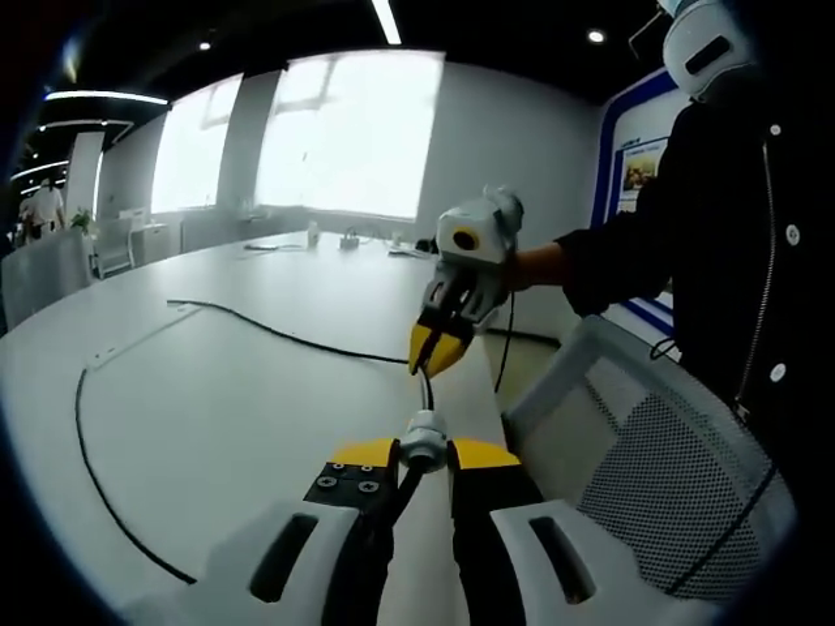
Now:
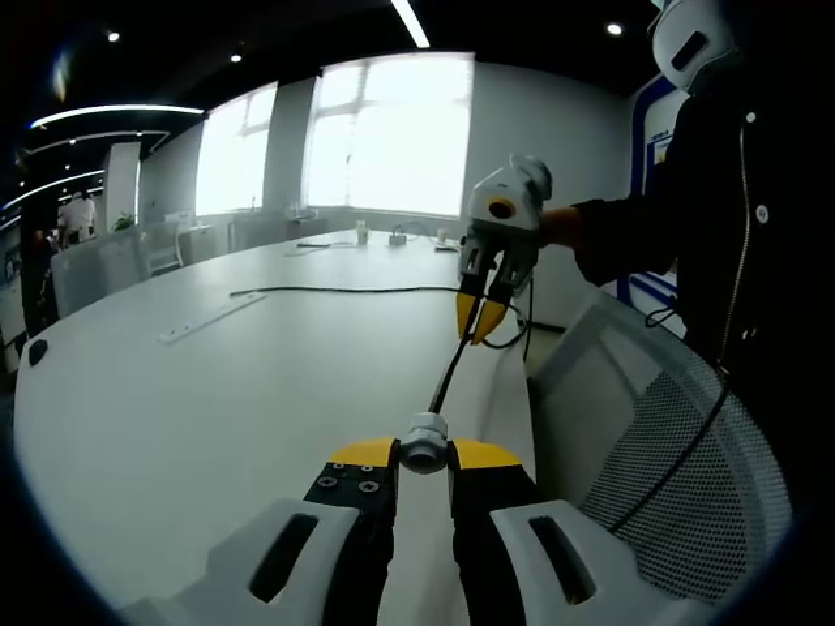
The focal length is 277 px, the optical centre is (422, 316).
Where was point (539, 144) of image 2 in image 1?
[505, 150]
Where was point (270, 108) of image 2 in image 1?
[232, 101]
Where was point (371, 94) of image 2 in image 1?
[334, 90]
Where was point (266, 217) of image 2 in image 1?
[219, 215]
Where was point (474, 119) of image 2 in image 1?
[437, 120]
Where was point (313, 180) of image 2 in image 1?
[268, 178]
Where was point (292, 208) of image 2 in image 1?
[246, 206]
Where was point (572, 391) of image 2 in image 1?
[557, 430]
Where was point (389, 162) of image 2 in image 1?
[347, 161]
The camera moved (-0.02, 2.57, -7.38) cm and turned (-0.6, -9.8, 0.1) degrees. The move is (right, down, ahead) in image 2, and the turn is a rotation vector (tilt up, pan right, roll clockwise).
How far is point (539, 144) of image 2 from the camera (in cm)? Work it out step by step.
In image 1: (505, 150)
Lens distortion: too large to triangulate
Depth ≈ 183.6 cm
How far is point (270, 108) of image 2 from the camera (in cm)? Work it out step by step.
In image 1: (232, 101)
Lens distortion: too large to triangulate
Depth ≈ 228.3 cm
